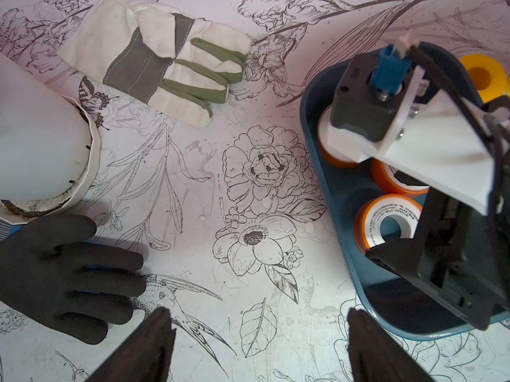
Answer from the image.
Input: If the gripper swept sideways toward the black glove located at (70, 281), which of its sides, right or left, would the gripper reach last, as seen from the camera?
Output: left
Input: Suppose a camera move to centre the black glove located at (70, 281) is too large. Which side of centre will the black glove located at (70, 281) end up on, right or left?
Output: right
Input: If the orange sealing tape spool located at (397, 207) and the yellow spool located at (484, 68) were packed in a box in reverse order from how the photo shows them, which side would the orange sealing tape spool located at (397, 207) be on, right or left?
Output: right
Input: Viewed from the camera, which direction does the yellow spool located at (484, 68) move if it trades places with the orange sealing tape spool located at (397, 207): left or right?
Output: left
